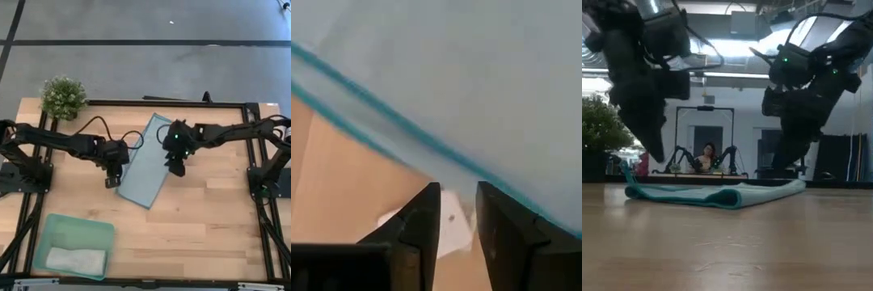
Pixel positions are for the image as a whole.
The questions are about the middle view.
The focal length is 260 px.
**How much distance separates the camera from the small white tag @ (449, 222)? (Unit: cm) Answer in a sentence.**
The distance between the lens and the small white tag @ (449, 222) is 15.8cm.

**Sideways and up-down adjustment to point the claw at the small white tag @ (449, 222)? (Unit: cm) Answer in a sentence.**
Aligning the claw with the small white tag @ (449, 222) in the gripper's frame takes 0.2cm to the left and 4.1cm down.

